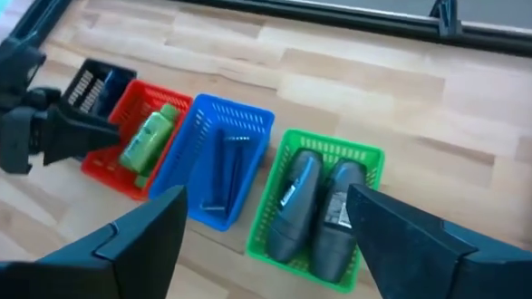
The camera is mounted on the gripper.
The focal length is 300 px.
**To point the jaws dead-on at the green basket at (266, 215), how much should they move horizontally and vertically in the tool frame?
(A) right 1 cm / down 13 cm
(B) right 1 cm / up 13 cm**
(A)

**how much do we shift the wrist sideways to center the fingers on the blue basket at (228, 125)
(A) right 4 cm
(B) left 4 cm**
(B)

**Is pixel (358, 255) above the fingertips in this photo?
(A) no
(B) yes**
(A)

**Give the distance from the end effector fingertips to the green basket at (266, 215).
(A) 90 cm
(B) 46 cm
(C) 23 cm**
(C)

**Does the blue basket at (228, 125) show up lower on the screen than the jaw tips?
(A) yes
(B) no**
(B)

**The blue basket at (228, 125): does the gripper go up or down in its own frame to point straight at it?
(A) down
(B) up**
(A)

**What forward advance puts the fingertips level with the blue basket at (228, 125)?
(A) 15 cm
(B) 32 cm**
(B)

